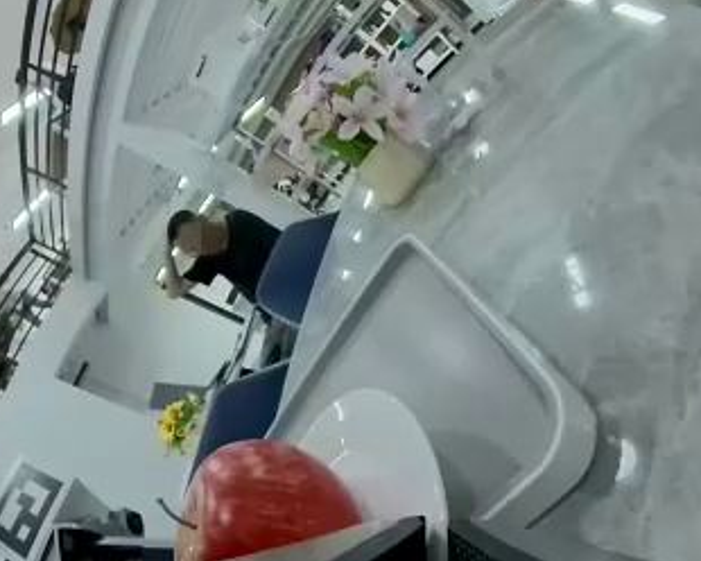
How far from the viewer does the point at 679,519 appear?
0.064m

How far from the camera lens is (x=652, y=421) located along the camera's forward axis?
0.093m

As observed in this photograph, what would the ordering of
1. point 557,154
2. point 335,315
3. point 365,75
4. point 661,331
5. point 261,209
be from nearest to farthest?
point 661,331 < point 557,154 < point 365,75 < point 335,315 < point 261,209

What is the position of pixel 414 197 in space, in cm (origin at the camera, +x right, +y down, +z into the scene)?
(8.2, -11.1, 45.4)

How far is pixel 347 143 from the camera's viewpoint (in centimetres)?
45.7

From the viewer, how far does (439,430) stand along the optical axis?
18.5 centimetres

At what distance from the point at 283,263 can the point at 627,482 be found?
2.709 ft

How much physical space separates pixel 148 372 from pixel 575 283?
559.5cm

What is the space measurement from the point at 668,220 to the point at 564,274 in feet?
0.215

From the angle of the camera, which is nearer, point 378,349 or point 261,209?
point 378,349

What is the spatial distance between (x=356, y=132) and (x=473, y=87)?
256 millimetres

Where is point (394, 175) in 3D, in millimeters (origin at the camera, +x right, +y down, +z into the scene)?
(55, -142, 462)

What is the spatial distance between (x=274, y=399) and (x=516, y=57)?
703 millimetres

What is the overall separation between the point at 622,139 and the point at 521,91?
214mm

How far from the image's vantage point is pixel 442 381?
0.673ft

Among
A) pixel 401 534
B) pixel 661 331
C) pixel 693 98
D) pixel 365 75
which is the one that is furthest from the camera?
pixel 365 75

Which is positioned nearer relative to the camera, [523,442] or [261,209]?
[523,442]

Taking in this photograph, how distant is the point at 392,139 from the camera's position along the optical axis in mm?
440

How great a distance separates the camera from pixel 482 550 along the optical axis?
65 mm

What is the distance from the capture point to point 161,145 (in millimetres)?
2959

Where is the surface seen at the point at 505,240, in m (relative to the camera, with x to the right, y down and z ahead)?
(0.114, -0.033, 0.242)

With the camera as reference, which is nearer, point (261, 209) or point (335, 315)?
point (335, 315)

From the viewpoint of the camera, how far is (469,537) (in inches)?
2.89
